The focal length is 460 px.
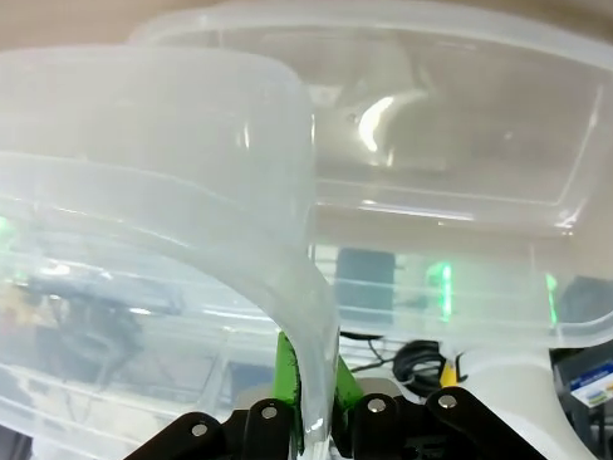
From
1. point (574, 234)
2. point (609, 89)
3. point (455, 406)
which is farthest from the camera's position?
point (574, 234)

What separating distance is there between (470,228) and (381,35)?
0.174 metres

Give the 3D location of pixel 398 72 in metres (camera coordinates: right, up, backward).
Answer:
(0.059, 0.102, -0.278)

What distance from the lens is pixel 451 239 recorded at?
367mm

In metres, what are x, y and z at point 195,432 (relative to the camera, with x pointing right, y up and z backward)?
(-0.027, -0.048, -0.099)

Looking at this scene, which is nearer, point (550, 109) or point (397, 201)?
point (550, 109)

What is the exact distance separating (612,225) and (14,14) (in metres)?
0.511

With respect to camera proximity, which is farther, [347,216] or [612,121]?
[347,216]

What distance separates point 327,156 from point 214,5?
13.4cm

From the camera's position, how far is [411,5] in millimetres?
246

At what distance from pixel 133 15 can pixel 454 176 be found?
25.5 cm

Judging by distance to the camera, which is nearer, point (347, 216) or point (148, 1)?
point (148, 1)

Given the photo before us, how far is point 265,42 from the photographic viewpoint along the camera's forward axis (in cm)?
27.5

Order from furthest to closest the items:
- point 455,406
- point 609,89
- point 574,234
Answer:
point 574,234 → point 609,89 → point 455,406

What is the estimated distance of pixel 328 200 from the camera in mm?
361

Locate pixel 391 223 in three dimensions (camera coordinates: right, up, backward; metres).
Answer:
(0.069, 0.006, -0.366)

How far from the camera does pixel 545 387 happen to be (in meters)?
0.403

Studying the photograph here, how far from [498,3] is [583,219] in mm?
196

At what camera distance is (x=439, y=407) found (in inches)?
4.13

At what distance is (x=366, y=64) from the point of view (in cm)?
27.8

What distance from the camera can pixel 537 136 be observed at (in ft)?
0.952

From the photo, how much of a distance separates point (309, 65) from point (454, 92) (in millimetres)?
96

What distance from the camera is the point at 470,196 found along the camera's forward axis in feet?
1.101
